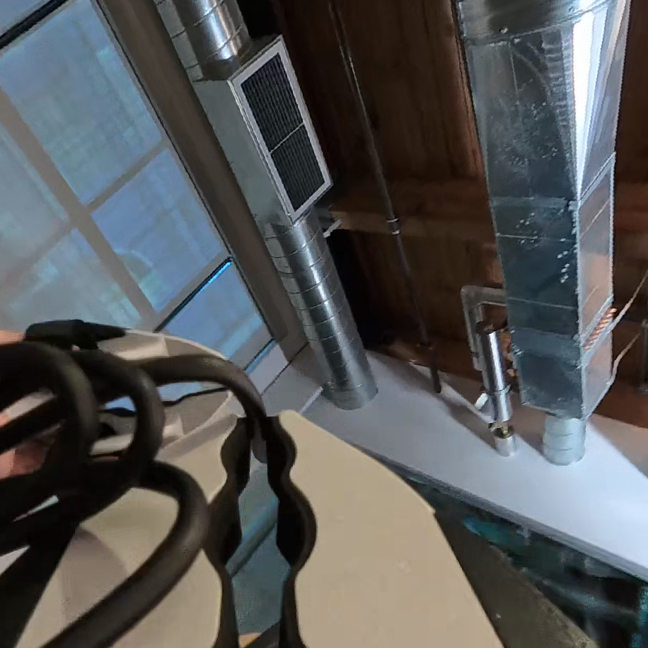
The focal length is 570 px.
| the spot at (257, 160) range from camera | 2.77 meters |
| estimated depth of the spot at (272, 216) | 3.04 meters |
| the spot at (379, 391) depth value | 3.99 meters |
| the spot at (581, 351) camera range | 2.48 meters |
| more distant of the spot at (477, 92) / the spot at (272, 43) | The spot at (272, 43) |
